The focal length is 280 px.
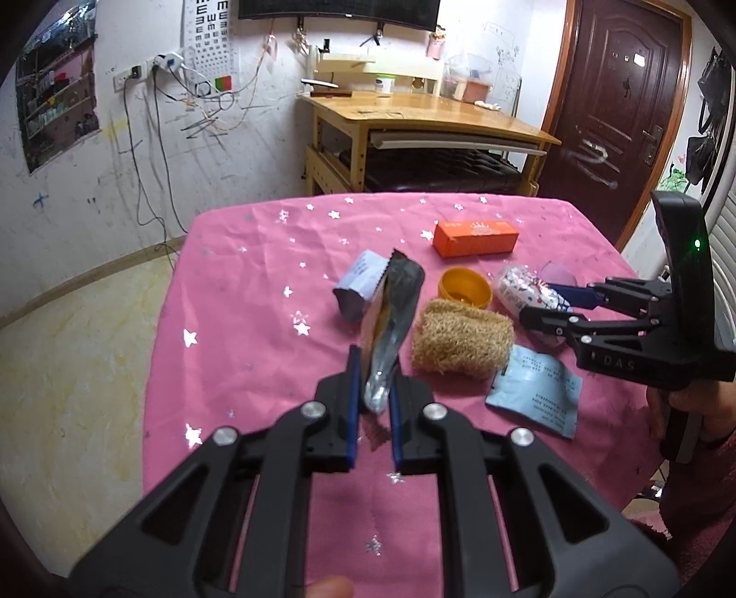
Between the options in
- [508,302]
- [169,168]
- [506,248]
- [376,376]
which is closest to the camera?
[376,376]

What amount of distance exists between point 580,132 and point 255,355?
7.006 ft

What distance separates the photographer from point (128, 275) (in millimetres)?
1155

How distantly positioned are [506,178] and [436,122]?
0.638 metres

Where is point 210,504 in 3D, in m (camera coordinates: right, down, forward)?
(-0.033, 0.044, 0.039)

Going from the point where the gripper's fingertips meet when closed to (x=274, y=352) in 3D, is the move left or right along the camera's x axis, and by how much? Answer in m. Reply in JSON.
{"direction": "left", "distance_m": 0.063}

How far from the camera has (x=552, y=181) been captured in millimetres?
1642

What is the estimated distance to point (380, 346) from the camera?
0.092 m

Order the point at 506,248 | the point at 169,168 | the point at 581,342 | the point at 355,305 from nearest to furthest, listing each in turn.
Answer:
the point at 581,342
the point at 355,305
the point at 506,248
the point at 169,168

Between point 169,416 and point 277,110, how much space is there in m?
1.378

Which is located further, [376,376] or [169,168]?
[169,168]

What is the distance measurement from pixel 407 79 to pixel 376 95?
0.391 metres

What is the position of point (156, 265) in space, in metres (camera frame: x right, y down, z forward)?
(-1.180, -0.140, 1.222)

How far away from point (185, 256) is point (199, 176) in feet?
4.061

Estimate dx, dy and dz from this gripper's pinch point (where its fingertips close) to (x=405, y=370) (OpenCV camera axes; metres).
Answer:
(0.021, 0.016, 0.043)

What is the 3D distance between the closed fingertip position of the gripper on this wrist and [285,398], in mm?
62

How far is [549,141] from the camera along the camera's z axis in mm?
1020

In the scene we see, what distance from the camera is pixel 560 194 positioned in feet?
5.304

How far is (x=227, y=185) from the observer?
1.240m

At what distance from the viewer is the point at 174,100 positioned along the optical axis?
0.801m

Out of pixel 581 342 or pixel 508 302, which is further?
pixel 508 302

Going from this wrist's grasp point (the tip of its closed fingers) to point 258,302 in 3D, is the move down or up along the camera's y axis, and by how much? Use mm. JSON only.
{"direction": "up", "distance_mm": 26}

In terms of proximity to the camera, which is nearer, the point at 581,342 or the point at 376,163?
the point at 581,342

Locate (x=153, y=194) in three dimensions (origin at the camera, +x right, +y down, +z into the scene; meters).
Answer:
(-1.088, -0.480, 1.040)

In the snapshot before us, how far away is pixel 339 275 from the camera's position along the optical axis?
228 mm

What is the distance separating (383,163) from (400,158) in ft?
0.360

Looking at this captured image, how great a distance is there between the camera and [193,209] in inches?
48.18
